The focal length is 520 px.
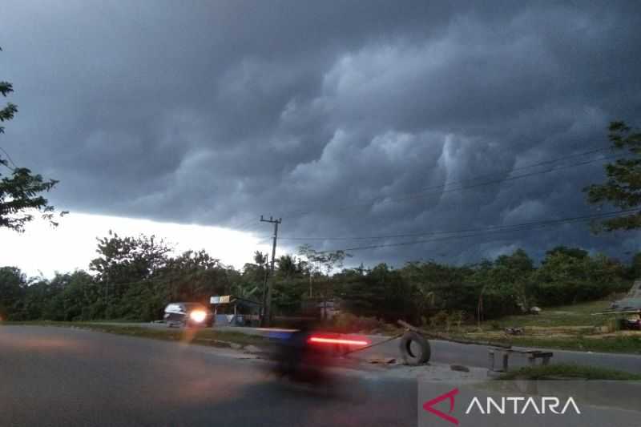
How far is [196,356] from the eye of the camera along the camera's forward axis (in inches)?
681

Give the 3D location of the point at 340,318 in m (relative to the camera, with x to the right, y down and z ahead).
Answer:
(1.54, 7.90, 39.47)

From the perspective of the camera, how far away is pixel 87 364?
14.0m

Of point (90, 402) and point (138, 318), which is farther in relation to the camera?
point (138, 318)

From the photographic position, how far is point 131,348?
19.6 meters

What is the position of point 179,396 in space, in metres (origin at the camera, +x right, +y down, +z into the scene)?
(-2.56, 3.33, 9.55)

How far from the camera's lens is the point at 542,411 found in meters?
8.55

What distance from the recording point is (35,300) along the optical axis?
74750mm

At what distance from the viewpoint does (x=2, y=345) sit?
65.3 feet

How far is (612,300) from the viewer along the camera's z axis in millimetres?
60344

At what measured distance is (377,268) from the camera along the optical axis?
5047 centimetres

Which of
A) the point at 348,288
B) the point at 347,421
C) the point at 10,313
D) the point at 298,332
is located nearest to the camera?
the point at 347,421

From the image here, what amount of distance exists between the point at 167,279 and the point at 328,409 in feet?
184

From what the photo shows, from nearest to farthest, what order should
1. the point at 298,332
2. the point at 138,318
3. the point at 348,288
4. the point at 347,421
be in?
the point at 347,421, the point at 298,332, the point at 348,288, the point at 138,318

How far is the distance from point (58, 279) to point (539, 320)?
219 feet

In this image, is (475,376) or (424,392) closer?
(424,392)

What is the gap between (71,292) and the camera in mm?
71125

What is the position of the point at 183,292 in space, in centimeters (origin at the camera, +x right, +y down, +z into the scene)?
(-1551, 900, 5956)

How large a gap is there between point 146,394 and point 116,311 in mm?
60968

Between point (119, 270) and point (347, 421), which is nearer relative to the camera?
point (347, 421)

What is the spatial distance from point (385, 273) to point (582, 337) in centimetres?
2005

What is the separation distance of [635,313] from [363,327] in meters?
19.8

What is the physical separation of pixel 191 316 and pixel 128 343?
1676 cm
